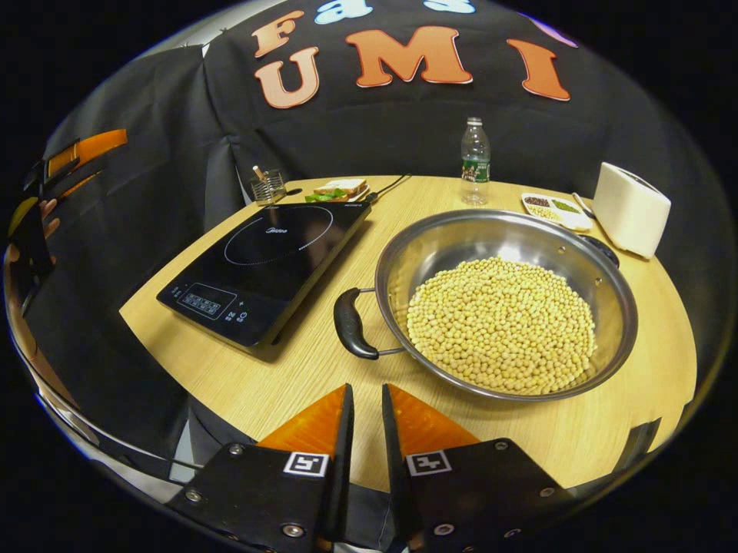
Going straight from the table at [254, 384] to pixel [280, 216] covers 353 mm.
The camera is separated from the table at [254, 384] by 237 mm.
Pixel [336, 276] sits 368 mm from the camera.
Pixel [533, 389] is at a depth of 165 mm.
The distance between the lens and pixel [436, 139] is 660 mm.
